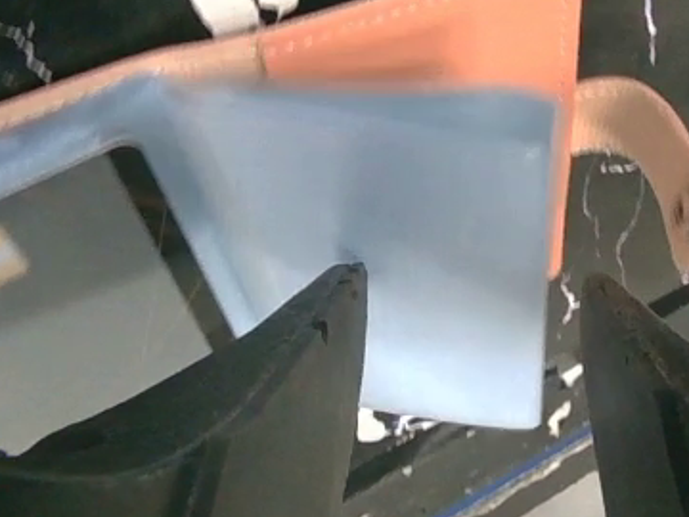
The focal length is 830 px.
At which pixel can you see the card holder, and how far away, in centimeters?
(450, 14), 14.2 centimeters

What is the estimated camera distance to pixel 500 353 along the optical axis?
0.542ft

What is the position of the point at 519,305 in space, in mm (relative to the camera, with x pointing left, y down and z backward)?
(-33, 9, -154)

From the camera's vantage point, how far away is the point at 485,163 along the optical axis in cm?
13.2

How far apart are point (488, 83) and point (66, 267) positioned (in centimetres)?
8.0

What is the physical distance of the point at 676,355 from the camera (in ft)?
0.316

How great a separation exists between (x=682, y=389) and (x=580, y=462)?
12.84 inches

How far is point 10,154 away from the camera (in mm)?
130

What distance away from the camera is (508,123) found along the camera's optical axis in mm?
128

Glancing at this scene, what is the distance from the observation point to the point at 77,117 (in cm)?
13.2

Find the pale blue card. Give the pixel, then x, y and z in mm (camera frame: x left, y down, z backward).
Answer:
[422, 217], at (-14, -7, -142)

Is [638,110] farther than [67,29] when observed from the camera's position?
Yes

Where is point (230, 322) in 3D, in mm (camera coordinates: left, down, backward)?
(22, 12, -171)

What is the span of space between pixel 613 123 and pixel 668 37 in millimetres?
32

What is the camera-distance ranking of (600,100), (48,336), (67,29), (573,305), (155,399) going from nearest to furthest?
(155,399)
(67,29)
(48,336)
(600,100)
(573,305)

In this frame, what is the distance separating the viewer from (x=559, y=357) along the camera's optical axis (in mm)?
302

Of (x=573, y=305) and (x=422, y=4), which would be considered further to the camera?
(x=573, y=305)

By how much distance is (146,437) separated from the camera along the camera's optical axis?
79mm
